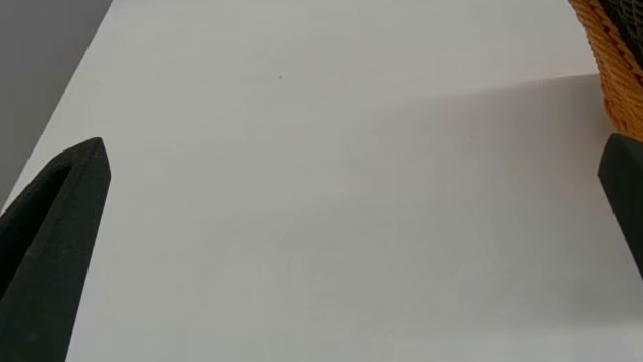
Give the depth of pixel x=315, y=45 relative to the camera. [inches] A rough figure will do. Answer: 23 in
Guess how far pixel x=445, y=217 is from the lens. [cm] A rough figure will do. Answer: 40 cm
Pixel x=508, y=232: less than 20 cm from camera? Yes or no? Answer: no
